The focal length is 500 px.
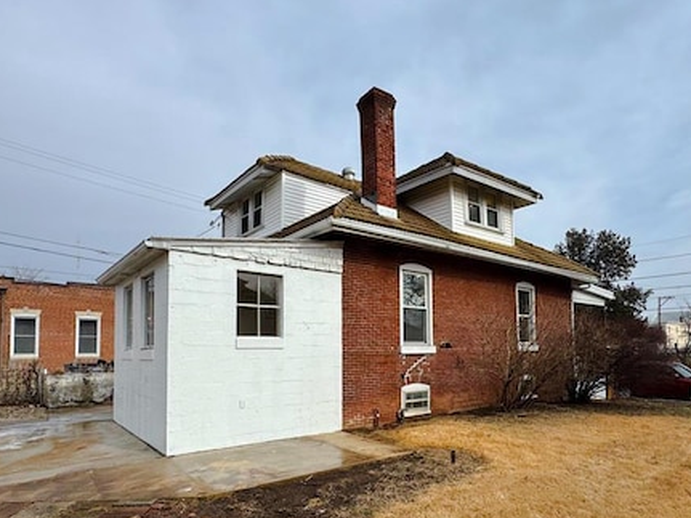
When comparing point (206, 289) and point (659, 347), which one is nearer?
point (206, 289)

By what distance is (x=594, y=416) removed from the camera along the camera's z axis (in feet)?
37.3

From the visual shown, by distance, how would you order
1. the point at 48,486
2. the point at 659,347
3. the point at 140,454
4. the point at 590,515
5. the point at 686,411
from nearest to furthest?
the point at 590,515, the point at 48,486, the point at 140,454, the point at 686,411, the point at 659,347

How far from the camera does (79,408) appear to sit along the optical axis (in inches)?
555

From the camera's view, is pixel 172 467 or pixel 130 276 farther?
pixel 130 276

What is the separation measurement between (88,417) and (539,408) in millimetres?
10838

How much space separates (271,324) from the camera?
8.81 m

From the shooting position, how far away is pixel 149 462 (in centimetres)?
722

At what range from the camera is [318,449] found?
777 cm

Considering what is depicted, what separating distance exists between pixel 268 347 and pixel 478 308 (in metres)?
5.93

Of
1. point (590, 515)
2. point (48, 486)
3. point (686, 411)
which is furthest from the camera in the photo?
point (686, 411)

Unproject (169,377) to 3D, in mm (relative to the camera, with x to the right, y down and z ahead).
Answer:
(-2537, 1723, 7485)

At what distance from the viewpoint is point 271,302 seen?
886 cm

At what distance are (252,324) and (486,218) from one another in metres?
7.95

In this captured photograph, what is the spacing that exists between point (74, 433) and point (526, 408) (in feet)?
32.6

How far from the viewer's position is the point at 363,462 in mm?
6871

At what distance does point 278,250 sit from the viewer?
8.88 meters

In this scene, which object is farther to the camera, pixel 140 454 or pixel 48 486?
pixel 140 454

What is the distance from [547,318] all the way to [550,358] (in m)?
2.51

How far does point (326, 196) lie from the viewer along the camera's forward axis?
1318 centimetres

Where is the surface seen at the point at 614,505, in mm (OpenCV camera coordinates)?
(2868, 2620, 5116)

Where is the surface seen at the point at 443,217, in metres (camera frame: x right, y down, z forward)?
(2.60, -1.10, 13.06)

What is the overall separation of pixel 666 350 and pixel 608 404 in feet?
18.1
